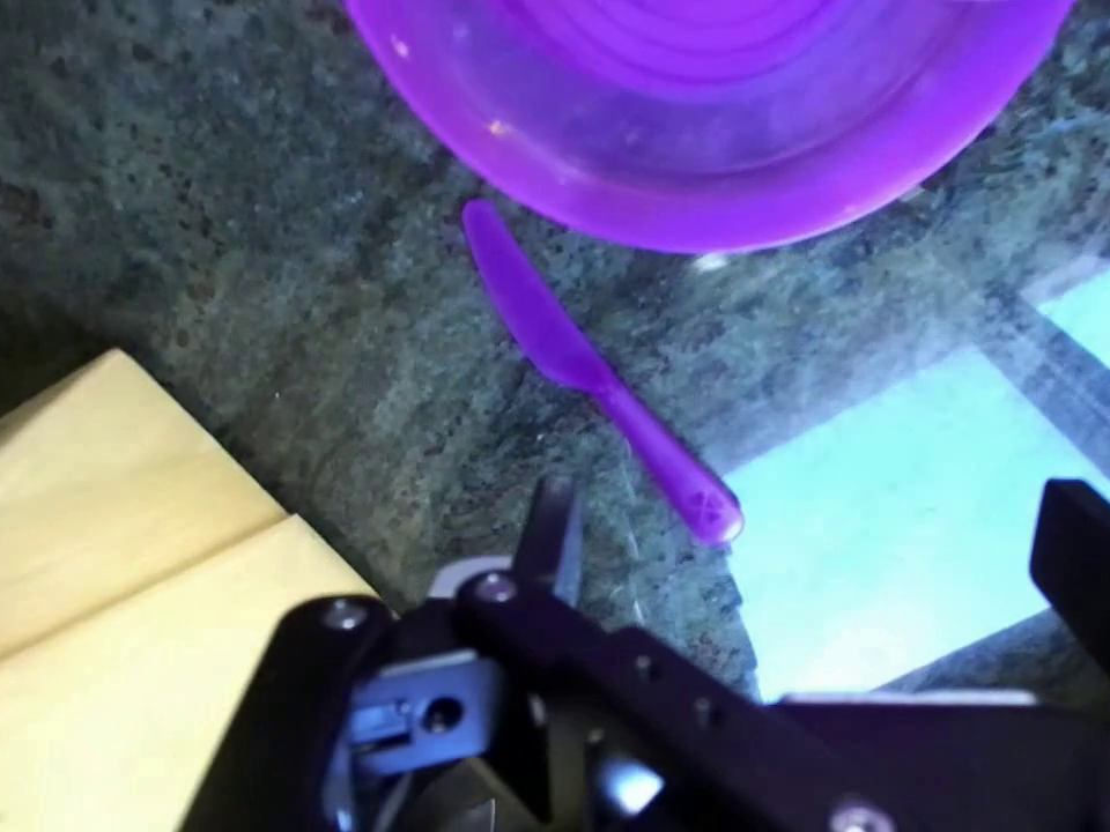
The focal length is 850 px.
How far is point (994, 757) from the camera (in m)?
0.087
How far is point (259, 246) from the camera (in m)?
0.291
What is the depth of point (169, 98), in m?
0.266
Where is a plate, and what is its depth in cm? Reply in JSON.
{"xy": [708, 202], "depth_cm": 23.6}
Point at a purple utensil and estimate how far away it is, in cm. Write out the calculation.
Position in the image: (579, 361)
Opposite edges: (463, 226), (728, 543)
Size in pixels = √((728 − 463)² + (543 − 226)²) = 413 px
True size ≈ 16.7 cm
Distance = focal length × true size ÷ size in pixels = 850 × 16.7 ÷ 413 = 34.4 cm
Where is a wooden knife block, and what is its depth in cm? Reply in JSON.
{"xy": [130, 624], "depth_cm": 24.2}
